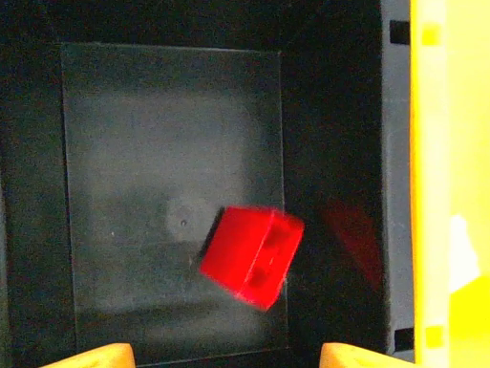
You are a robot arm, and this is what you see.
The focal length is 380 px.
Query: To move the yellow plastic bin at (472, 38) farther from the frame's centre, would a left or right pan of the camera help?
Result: left
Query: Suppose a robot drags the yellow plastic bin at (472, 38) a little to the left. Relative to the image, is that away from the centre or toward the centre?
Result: toward the centre
